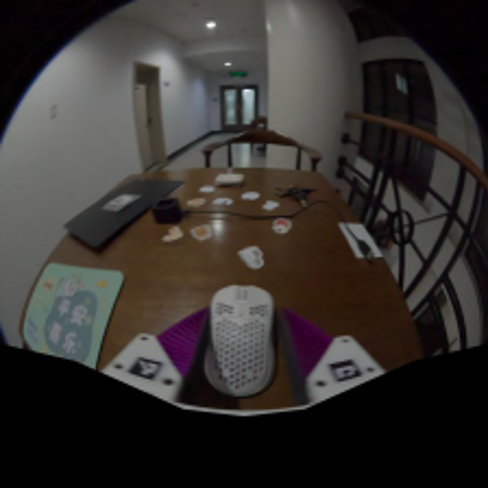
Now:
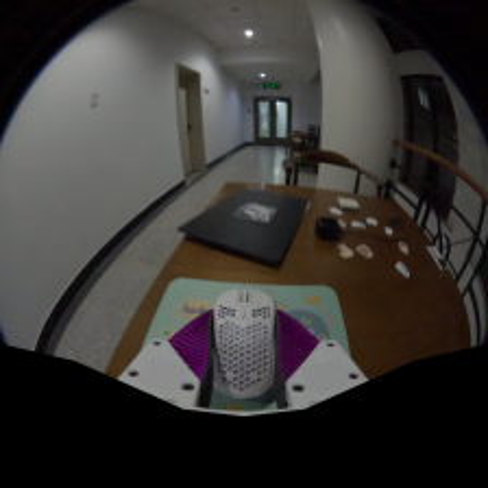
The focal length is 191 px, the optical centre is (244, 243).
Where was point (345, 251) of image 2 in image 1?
[173, 234]
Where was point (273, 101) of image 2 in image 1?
[240, 88]
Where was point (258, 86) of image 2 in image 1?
[224, 75]
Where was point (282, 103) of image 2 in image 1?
[249, 90]
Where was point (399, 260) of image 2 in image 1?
[256, 242]
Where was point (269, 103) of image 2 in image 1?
[236, 91]
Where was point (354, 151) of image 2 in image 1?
[298, 129]
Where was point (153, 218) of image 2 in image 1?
hidden
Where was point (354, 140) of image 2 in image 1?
[298, 117]
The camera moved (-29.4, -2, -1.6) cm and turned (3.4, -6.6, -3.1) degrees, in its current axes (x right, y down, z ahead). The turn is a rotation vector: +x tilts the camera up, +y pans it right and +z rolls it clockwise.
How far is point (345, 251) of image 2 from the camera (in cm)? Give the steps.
Same point in image 1: (173, 234)
Lens distortion: too large to triangulate
Depth ≈ 35.0 cm
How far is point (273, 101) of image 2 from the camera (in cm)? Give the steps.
Same point in image 1: (240, 88)
Lens distortion: too large to triangulate
Depth ≈ 510.1 cm
